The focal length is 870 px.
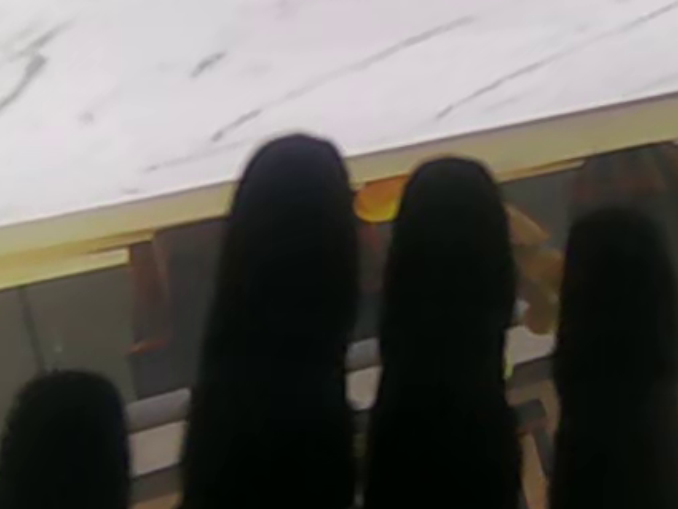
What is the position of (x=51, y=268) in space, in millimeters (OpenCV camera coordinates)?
(-177, 10, 572)

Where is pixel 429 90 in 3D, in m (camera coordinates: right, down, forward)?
(0.032, -0.056, 0.300)

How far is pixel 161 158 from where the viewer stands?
0.311m

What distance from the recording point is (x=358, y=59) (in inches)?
10.15

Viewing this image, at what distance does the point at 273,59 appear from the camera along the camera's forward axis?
24.6 centimetres

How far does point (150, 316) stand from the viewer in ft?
1.922

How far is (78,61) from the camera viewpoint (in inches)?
8.82

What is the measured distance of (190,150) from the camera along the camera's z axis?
31.0cm

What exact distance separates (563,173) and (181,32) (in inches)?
18.66

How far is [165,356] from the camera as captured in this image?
58.3 centimetres

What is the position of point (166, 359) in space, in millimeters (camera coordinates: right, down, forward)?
(-110, 69, 583)

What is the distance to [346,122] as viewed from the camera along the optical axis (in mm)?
313

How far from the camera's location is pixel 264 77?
25.7cm
